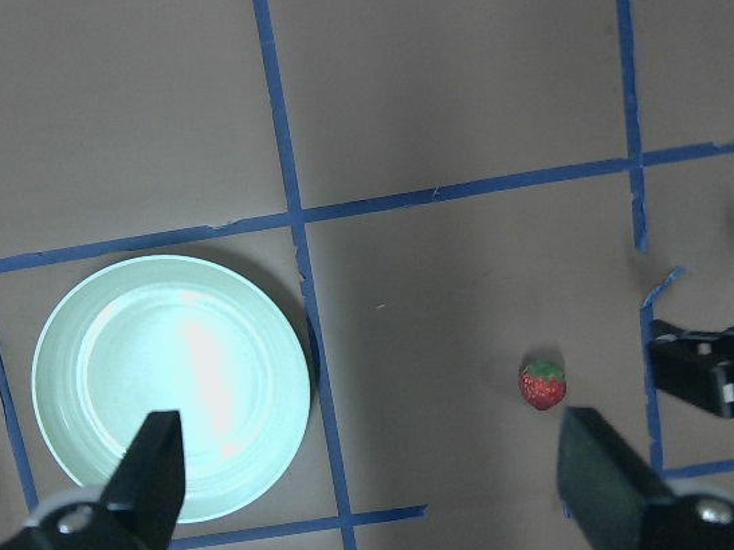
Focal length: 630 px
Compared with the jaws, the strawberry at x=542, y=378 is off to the right.
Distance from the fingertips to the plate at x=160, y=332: 0.32 meters.
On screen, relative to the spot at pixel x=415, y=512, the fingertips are higher.
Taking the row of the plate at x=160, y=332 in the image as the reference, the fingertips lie below it.
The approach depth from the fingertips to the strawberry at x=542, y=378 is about 0.27 meters.
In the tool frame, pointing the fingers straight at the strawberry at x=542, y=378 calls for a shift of 0.13 meters to the right and 0.09 meters down.
